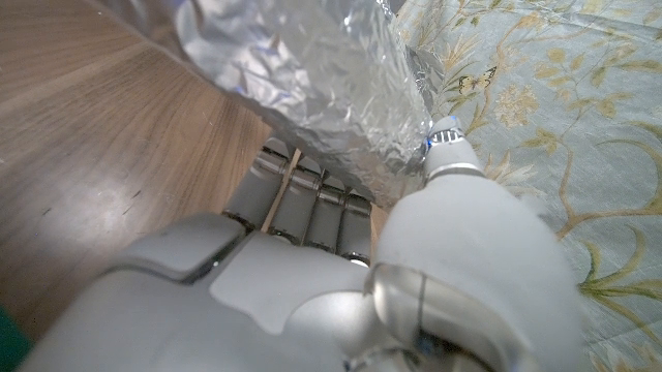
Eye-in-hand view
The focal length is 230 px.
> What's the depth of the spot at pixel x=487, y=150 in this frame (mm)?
484 mm
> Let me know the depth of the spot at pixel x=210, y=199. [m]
0.240 m
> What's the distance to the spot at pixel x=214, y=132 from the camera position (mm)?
308 mm
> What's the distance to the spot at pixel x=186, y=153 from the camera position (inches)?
10.1 in
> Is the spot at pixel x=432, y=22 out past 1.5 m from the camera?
no
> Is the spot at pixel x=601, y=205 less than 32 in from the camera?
yes
